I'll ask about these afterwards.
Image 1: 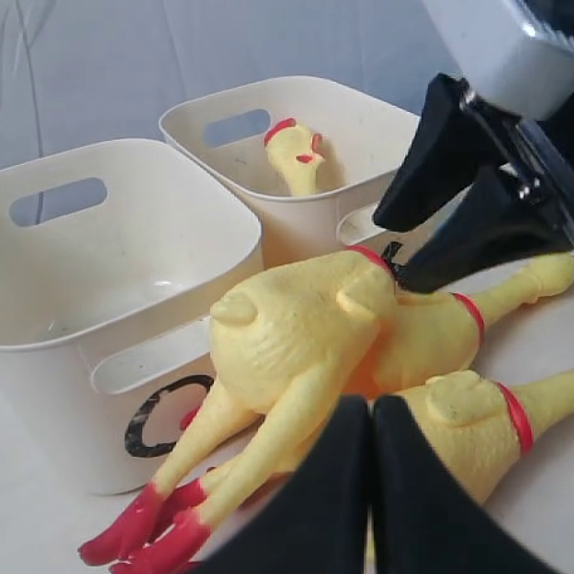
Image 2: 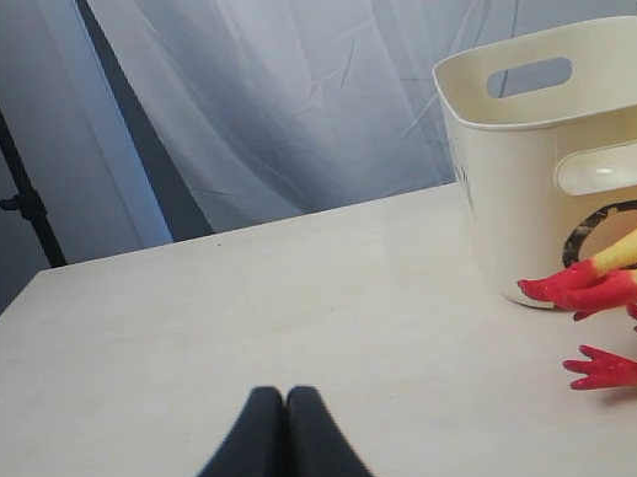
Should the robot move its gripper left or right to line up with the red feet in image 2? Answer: right
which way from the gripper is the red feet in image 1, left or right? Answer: left
